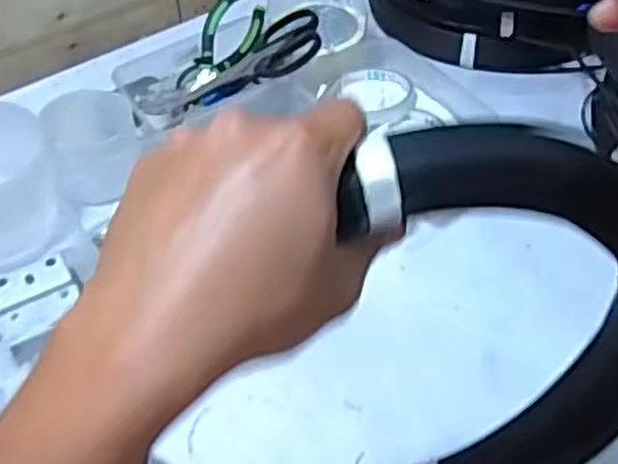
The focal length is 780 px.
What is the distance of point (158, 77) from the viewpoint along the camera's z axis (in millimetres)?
782

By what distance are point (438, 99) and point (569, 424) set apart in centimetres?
35.8

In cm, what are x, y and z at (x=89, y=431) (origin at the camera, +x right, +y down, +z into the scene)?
(-6.9, 6.1, 24.8)

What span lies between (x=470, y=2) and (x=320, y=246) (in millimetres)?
574

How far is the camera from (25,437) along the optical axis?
25.3 cm

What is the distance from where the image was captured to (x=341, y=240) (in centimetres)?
30.7

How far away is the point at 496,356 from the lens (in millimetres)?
599

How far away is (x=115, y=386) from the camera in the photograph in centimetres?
25.1

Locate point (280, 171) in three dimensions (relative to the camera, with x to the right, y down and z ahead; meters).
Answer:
(-0.010, -0.022, 0.271)

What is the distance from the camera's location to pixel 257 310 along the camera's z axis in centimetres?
26.5

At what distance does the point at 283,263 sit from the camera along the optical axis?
26.7 cm

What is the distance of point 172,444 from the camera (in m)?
0.563

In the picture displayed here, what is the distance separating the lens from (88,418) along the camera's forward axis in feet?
0.818

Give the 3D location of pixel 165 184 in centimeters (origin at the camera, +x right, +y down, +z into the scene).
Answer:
(-5.2, -1.8, 28.0)
